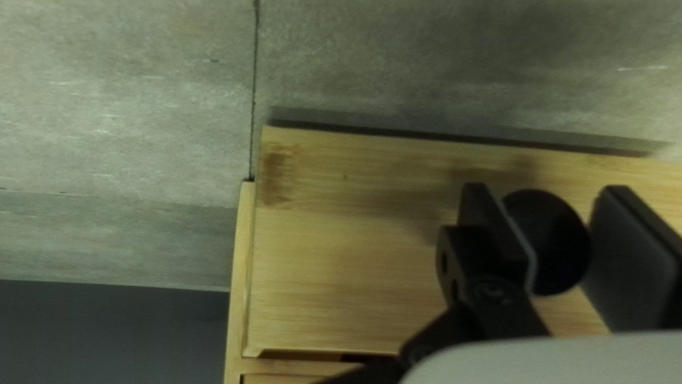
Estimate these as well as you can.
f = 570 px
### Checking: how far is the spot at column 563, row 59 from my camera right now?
Roughly 17 cm from the viewpoint.

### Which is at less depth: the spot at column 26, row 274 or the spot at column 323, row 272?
The spot at column 323, row 272, it seems.

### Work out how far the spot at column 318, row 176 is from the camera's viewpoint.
The spot at column 318, row 176 sits about 18 cm away.

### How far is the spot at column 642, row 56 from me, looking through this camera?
Around 16 cm.

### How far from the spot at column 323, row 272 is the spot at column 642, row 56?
I get 11 cm.

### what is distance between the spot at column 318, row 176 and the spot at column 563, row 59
Straight line: 8 cm.

